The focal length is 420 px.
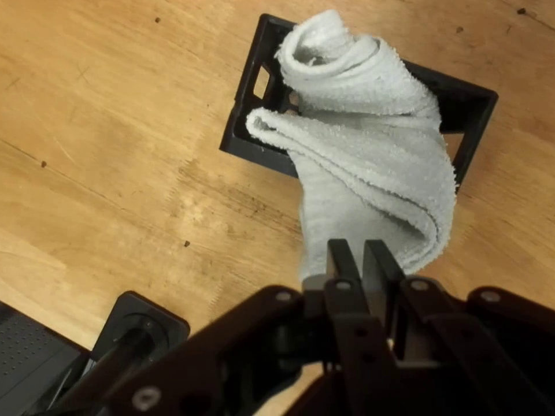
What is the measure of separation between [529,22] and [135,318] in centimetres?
42.3

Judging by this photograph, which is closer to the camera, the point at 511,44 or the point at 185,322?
the point at 511,44

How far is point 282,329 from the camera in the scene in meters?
0.11

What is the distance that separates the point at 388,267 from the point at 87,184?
13.20 inches

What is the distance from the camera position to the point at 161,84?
0.38 meters

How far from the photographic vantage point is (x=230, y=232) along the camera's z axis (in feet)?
1.28

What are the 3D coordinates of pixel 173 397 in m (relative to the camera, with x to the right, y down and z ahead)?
(-0.021, 0.037, 0.084)

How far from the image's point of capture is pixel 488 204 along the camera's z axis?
0.36 meters

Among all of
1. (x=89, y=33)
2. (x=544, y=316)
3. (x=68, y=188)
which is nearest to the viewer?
(x=544, y=316)

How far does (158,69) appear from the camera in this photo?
1.225 ft

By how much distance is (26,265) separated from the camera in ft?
1.38

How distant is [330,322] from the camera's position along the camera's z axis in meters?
0.10

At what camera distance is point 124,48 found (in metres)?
0.37

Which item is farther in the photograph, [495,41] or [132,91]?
[132,91]

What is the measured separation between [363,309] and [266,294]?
0.090 ft

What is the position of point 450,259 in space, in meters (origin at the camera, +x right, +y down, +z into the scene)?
(0.152, 0.046, 0.371)

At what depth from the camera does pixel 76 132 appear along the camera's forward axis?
0.39 metres

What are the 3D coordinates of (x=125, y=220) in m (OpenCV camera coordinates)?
(-0.143, 0.012, 0.400)

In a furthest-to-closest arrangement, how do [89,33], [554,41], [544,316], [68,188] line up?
[68,188]
[89,33]
[554,41]
[544,316]

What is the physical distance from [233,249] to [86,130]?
0.17m

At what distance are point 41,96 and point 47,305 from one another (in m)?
0.20

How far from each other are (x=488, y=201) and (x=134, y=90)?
1.057 feet

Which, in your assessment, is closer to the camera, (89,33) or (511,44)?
(511,44)
